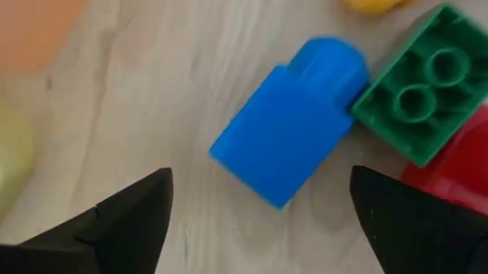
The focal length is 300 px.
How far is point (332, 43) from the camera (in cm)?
10.8
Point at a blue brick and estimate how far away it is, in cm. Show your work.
Location: (290, 135)
Opposite edges: (243, 182), (352, 47)
Apparent size = √((352 − 243)² + (182 − 47)²) = 174 px
Real size ≈ 6.3 cm
Distance = focal length × real size / apparent size = 300 × 6.3 / 174 = 10.9 cm
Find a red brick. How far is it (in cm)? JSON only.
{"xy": [465, 163], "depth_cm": 9.8}
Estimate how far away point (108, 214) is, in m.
0.070
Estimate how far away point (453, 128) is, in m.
0.098
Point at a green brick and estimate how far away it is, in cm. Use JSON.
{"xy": [430, 84], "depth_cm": 10.4}
